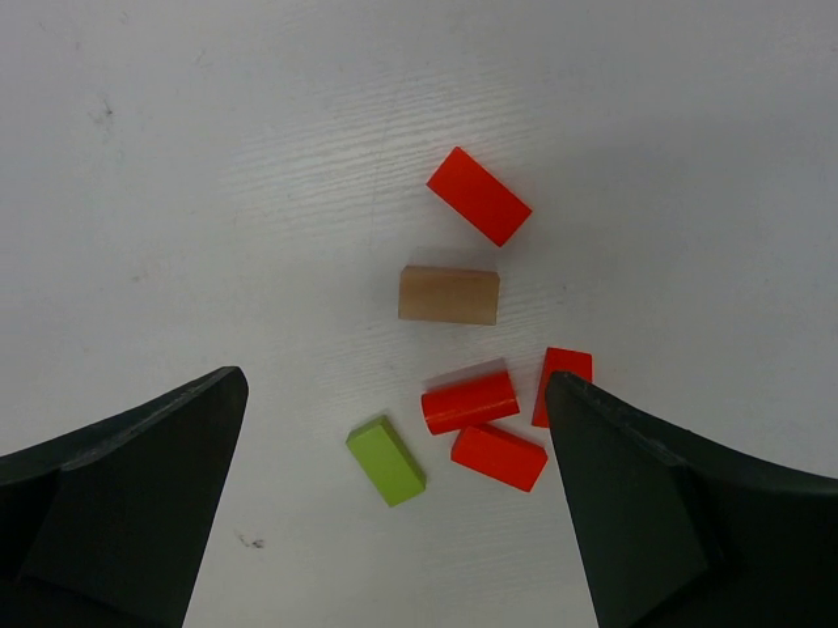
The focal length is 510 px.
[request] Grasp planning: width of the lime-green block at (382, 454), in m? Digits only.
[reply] 0.028
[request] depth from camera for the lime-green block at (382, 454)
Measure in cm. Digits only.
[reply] 29.7
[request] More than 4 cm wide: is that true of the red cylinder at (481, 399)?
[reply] nope
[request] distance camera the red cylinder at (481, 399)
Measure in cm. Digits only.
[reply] 27.4
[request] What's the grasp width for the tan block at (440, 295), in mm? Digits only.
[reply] 26
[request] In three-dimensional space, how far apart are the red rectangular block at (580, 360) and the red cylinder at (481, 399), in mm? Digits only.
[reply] 60
